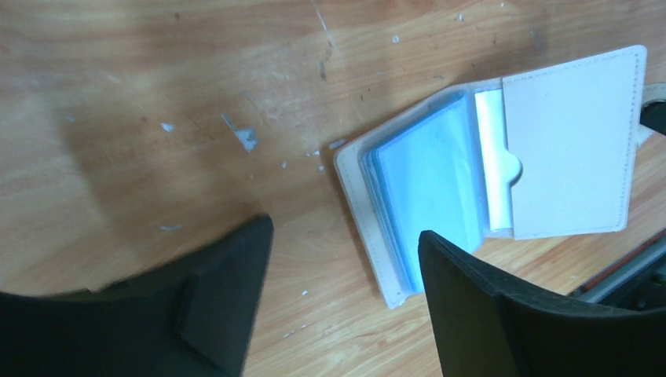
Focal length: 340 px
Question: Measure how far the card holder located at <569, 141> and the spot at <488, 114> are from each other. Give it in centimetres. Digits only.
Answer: 4.2

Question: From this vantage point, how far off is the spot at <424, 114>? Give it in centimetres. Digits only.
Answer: 16.7

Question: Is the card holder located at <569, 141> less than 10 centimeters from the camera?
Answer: no

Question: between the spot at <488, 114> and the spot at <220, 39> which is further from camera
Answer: spot at <488, 114>

